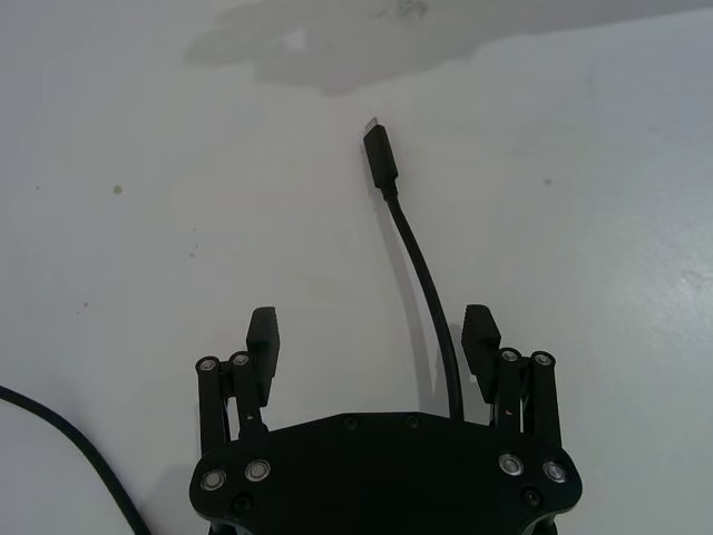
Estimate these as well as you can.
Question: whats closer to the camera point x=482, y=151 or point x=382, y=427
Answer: Point x=382, y=427

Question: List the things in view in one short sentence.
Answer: A black cable with a metal-tipped connector, another stretch of black cable at the lower left, a black two-fingered gripper and a pale, lightly marked surface are in view.

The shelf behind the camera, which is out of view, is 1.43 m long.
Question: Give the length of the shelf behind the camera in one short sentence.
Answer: The shelf behind the camera is 1.43 m long.

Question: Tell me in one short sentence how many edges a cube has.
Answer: A cube has 12 edges.

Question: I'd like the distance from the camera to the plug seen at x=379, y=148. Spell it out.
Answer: Twenty-one centimetres

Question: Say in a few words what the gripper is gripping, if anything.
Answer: Nothing; its jaws are open.

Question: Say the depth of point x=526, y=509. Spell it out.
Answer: Nine centimetres

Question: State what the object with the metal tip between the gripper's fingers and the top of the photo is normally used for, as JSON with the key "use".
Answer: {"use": "connecting electronic devices to carry power or data"}

